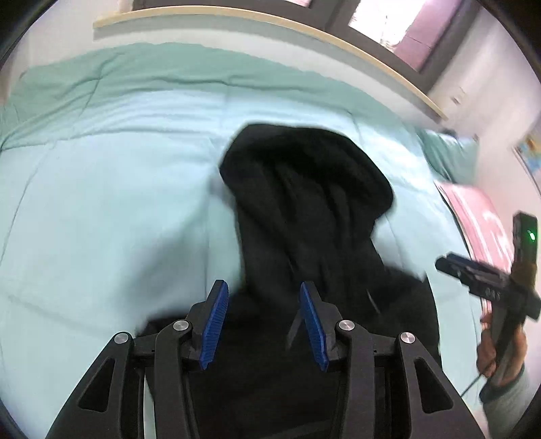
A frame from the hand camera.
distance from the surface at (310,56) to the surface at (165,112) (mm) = 465
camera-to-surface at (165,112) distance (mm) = 344
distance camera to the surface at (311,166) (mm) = 337
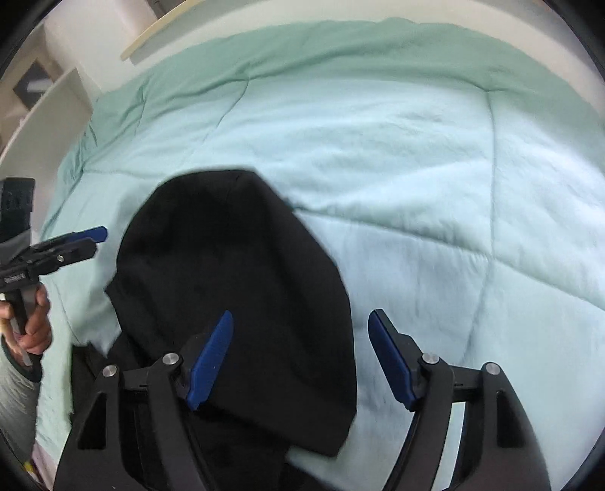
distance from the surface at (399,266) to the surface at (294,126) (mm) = 186
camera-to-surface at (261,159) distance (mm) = 234
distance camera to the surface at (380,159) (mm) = 197
